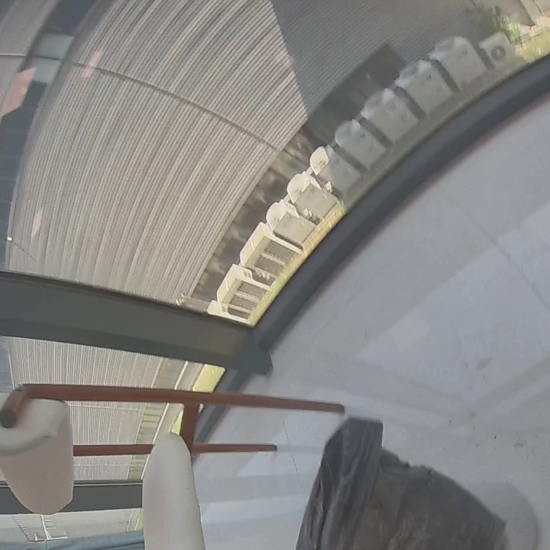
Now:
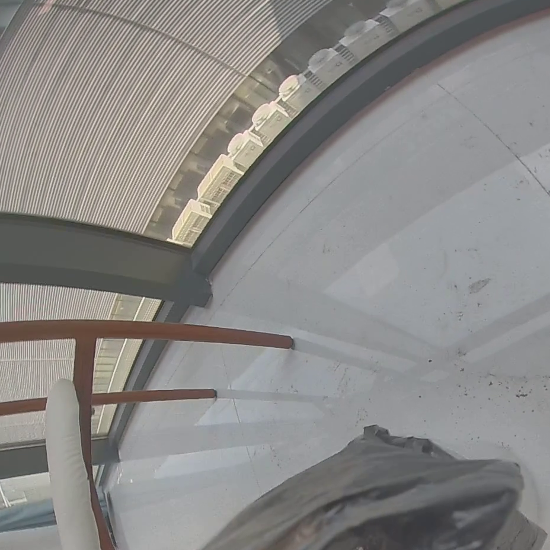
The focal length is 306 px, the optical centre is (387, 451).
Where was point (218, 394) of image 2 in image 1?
[278, 448]
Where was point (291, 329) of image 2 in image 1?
[341, 397]
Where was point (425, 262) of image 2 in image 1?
[444, 346]
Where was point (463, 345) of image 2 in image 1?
[474, 409]
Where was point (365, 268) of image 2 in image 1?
[399, 350]
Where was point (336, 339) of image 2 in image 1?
[378, 406]
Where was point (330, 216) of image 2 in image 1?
[369, 307]
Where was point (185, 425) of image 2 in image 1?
[245, 474]
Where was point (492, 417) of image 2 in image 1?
[498, 463]
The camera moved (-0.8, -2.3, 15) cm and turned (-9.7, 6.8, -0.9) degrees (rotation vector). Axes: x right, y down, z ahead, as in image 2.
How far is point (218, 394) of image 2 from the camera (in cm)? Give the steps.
Same point in image 1: (278, 448)
Lens distortion: too large to triangulate
Estimated depth ≈ 78.3 cm
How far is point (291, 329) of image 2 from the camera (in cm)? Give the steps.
Same point in image 1: (341, 397)
Lens distortion: too large to triangulate
Estimated depth ≈ 61.0 cm
